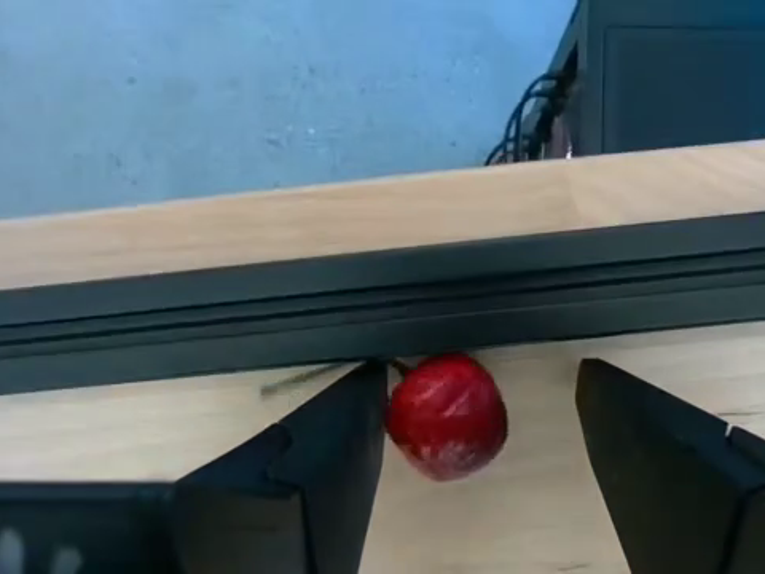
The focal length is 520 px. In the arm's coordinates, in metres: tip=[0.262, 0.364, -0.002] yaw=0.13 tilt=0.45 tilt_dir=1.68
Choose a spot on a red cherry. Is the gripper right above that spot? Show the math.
Red cherry: at (448, 416)
Going straight down, the gripper lands at: (469, 381)
Gap right in the picture ≈ -0.006 m
Gap up in the picture ≈ -0.005 m
Picture right, in the arm's axes = (cos(yaw), sin(yaw)) = (cos(0.13), sin(0.13)) = (0.992, 0.130)
Picture up, in the arm's axes = (-sin(yaw), cos(yaw)) = (-0.130, 0.992)
Move = gap right × picture right + gap up × picture up = -0.006 × (0.992, 0.130) + (-0.005) × (-0.130, 0.992) = (-0.005, -0.006) m
New position = tip + move = (0.262, 0.364) + (-0.005, -0.006) = (0.257, 0.358) m
Length of the move = √((-0.005)² + (-0.006)²) = 0.008 m
Lined up (within 0.02 m)? 0.008 < 0.02, so yes
